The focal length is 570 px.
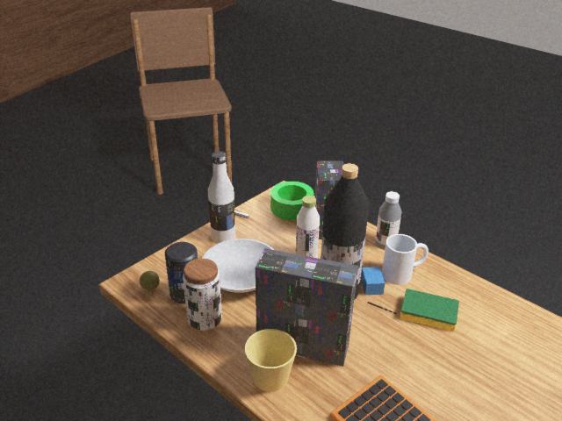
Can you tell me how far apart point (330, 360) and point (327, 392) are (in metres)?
0.07

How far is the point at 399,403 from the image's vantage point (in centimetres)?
100.1

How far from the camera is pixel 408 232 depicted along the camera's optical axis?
281.9 centimetres

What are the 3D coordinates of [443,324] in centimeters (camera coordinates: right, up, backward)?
(32.7, -22.9, -115.6)

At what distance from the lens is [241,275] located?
50.67 inches

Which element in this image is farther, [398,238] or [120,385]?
[120,385]

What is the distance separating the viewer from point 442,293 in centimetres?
125.4

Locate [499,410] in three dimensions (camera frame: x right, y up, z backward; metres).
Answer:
(0.384, -0.352, -1.009)

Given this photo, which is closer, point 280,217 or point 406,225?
point 280,217

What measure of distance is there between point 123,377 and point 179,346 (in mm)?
1079

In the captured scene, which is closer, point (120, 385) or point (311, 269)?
point (311, 269)

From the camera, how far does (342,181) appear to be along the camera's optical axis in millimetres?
1090

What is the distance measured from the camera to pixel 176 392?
202.3cm

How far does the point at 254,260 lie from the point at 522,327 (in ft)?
1.94

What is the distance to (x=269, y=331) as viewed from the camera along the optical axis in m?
1.05

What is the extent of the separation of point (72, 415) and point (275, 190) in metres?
1.11

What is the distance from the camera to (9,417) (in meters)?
1.93

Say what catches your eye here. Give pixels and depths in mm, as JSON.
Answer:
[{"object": "can", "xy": [176, 267], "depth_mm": 1156}, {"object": "bottle", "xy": [307, 228], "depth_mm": 1273}, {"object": "ball", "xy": [149, 280], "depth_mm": 1223}]
